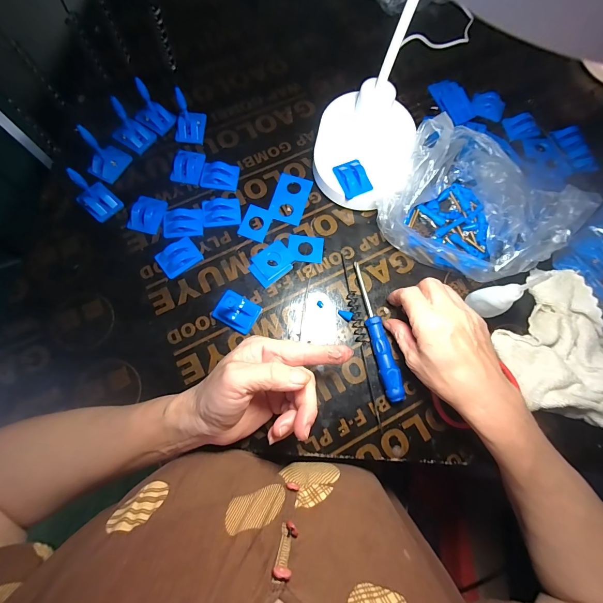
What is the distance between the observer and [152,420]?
245mm

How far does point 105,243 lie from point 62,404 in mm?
175

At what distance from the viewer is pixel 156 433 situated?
0.246m

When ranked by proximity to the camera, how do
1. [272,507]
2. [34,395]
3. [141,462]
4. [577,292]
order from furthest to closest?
[577,292]
[34,395]
[141,462]
[272,507]

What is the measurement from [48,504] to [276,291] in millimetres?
269

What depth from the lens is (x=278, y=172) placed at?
0.383 meters

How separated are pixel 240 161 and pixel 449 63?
333 mm

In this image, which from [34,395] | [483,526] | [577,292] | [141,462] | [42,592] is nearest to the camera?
[42,592]

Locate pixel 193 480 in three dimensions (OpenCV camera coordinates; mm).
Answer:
(-85, 141, 240)

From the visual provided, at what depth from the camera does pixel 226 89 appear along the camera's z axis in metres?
0.417

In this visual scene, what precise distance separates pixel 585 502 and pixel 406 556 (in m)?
0.149

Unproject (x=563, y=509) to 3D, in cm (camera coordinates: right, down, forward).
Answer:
(20.7, 16.4, 24.0)

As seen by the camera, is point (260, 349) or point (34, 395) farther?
point (34, 395)

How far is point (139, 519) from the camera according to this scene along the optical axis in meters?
0.208

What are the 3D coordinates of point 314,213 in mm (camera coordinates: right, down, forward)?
(15, -107, 370)

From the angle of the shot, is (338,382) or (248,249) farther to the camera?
(248,249)

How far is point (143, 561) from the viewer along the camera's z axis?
182 mm

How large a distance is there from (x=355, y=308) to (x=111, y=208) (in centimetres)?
30.3

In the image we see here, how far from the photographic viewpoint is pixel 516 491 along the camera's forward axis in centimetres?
25.5

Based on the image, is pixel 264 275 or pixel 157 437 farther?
pixel 264 275

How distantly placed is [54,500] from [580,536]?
42.2 cm

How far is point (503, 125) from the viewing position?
0.414 m

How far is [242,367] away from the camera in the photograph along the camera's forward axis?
0.753 ft
